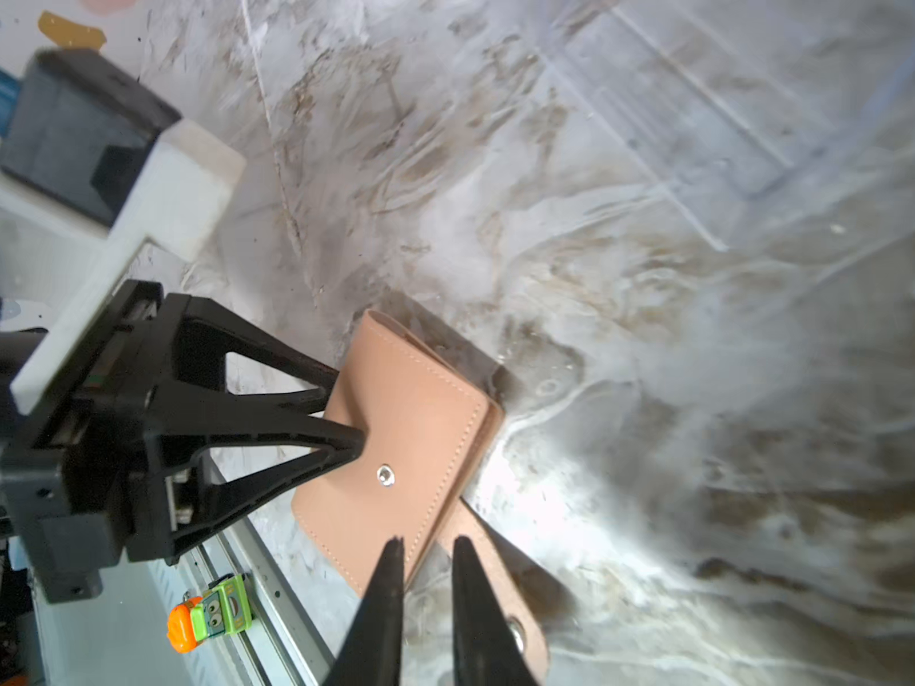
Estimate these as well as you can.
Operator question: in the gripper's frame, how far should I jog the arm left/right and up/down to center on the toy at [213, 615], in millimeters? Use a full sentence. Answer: The in-plane displacement from the gripper axis to the toy at [213, 615] amounts to 129 mm to the left and 157 mm down.
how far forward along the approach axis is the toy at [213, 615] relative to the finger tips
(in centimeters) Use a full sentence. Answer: For the fingertips to be even with the toy at [213, 615], the arm must advance 7.7 cm.
